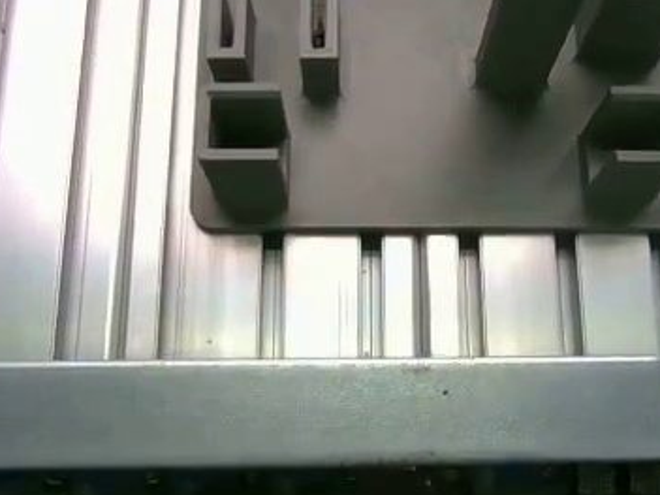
Tell me how far into the scene the spot at (59, 309) sits, measured from the camera.
Answer: Approx. 295 millimeters.
Roughly how much farther back than the spot at (636, 384) is the spot at (548, 309)?
Answer: Approx. 177 millimeters.
What's the depth to the spot at (192, 366)?
Answer: Approx. 116 millimeters.
Does the spot at (57, 89) lie farther from the camera than the spot at (217, 162)?
Answer: Yep.
If I drew a straight line from the spot at (217, 162) to the spot at (548, 309), how long would it be?
Answer: Approx. 139 millimeters.
